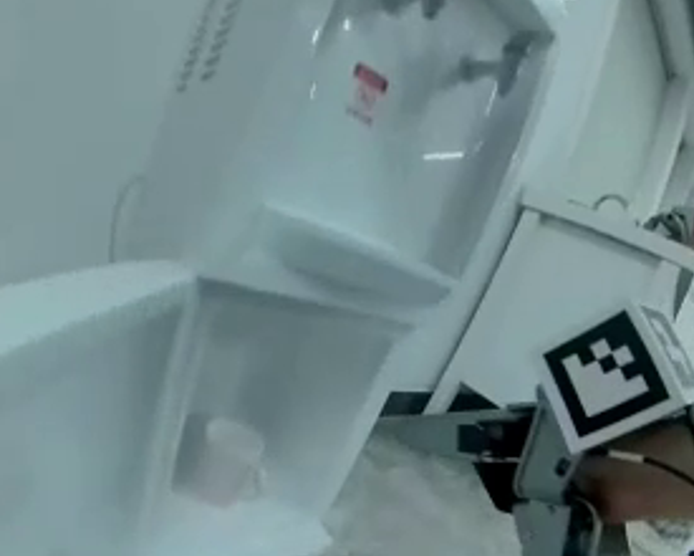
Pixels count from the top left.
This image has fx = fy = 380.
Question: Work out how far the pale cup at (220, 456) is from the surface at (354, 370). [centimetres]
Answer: Somewhere around 20.1 cm.

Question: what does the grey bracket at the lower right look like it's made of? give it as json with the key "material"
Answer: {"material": "metal"}

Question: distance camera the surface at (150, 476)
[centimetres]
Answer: It's about 26.7 cm away.

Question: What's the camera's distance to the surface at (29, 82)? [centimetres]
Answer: I'd estimate 38.4 cm.

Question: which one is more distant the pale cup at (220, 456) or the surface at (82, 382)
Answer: The pale cup at (220, 456) is the farther one.

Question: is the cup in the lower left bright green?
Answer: no, it's pale

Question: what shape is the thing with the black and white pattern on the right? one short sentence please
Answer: it's shaped like a cube.

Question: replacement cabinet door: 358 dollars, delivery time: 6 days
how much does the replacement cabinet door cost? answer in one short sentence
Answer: the replacement cabinet door costs 358 dollars.

